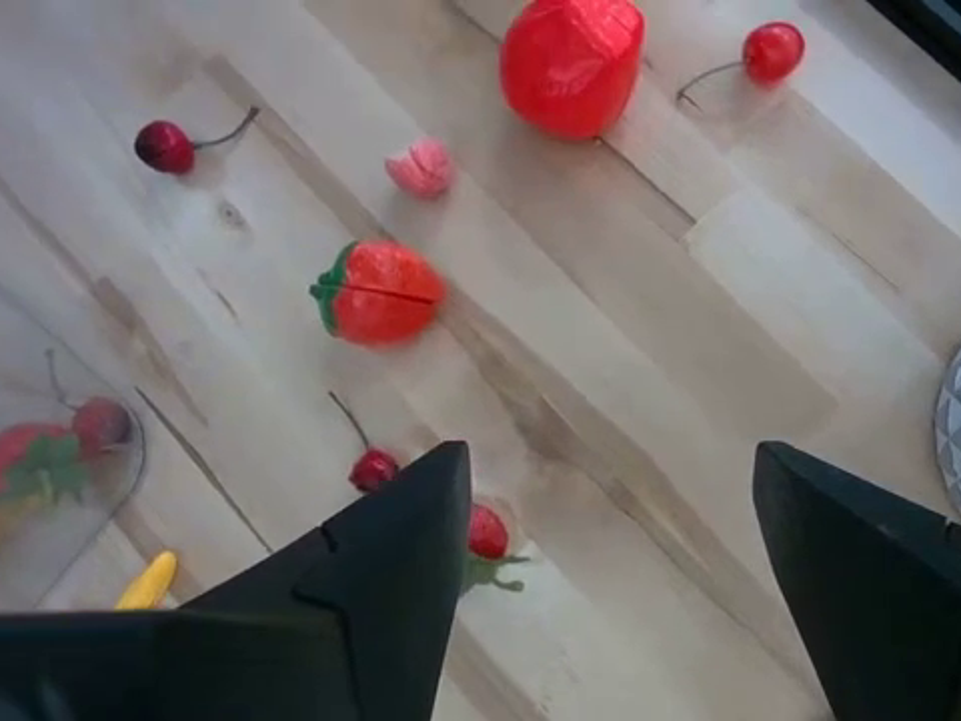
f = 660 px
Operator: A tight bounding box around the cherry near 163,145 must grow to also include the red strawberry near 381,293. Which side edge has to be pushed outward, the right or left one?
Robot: right
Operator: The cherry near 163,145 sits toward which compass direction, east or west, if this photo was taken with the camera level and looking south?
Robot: east
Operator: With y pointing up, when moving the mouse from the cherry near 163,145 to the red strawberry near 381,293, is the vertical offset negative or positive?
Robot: negative
